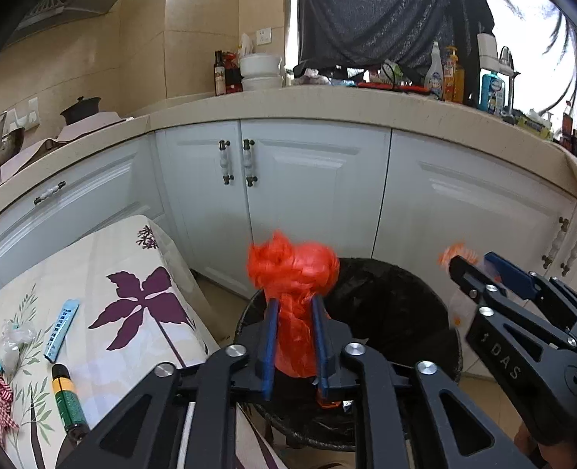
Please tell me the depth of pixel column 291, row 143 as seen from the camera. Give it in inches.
18.8 inches
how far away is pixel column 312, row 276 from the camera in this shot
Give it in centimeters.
13.2 centimeters
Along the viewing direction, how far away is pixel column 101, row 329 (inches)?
6.4 inches
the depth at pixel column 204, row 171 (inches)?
25.5 inches
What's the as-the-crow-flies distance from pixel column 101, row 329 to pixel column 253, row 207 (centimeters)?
49.9 centimeters
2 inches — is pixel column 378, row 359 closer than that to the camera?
no
